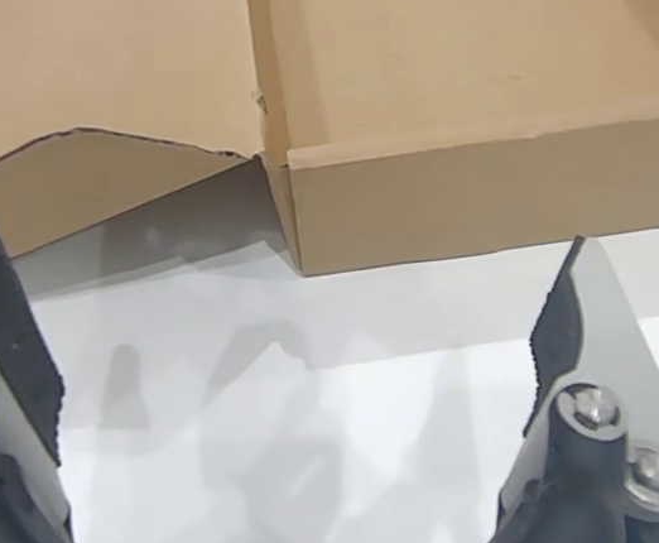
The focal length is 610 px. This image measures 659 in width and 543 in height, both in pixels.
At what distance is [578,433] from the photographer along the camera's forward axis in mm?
85

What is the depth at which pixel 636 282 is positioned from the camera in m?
0.23

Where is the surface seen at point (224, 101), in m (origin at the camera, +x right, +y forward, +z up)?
(-0.032, 0.184, 0.053)

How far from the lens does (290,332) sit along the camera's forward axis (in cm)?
22.3

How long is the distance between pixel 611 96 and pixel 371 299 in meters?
0.14

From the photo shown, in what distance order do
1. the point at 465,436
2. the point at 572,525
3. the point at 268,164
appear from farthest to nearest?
the point at 465,436, the point at 268,164, the point at 572,525

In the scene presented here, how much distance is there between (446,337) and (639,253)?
81 mm

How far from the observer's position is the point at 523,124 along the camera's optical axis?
0.17 metres

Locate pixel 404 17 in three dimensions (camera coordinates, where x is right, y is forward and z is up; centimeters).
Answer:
(3.9, 30.3, 12.9)

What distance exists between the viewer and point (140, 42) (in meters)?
0.22

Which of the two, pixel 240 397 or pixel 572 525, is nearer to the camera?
pixel 572 525

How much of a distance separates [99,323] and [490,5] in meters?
0.24

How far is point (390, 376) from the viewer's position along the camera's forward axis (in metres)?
0.22

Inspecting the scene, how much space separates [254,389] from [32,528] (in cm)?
14.2

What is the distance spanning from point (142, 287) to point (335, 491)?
103 mm

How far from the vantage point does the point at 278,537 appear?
0.19 m

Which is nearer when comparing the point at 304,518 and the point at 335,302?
the point at 304,518

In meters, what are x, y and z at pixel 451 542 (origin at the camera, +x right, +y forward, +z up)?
(0.036, 0.193, -0.081)

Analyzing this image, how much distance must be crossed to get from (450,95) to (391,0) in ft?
0.24

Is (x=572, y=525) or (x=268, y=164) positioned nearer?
(x=572, y=525)

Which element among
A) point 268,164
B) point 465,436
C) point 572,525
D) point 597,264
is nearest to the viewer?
point 572,525

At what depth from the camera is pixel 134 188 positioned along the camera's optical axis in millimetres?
175

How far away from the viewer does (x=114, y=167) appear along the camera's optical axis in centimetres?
16.4
